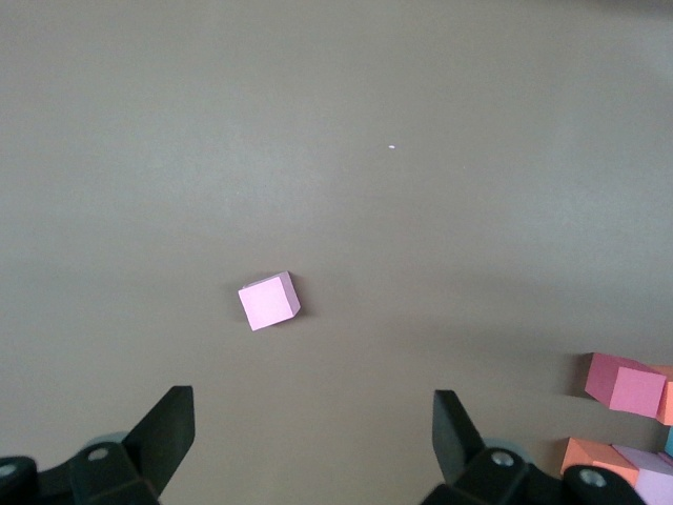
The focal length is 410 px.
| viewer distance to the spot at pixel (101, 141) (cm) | 61.5 |
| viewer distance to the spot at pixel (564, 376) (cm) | 59.4 |
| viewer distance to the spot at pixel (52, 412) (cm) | 66.1 |
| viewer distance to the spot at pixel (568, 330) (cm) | 58.8 |
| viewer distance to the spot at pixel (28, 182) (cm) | 63.0 |
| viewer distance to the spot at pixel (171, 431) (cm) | 13.1 |
